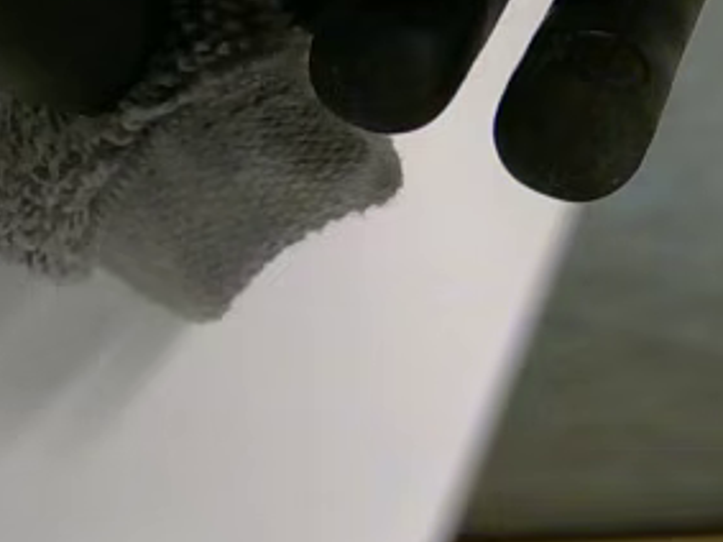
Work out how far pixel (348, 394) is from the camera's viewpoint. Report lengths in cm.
~29.8 cm
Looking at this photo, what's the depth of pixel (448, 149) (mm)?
~347 mm
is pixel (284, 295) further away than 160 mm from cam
yes
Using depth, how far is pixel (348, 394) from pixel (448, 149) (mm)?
~98 mm
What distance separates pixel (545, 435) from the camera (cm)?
~100.2 cm
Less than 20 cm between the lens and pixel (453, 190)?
no
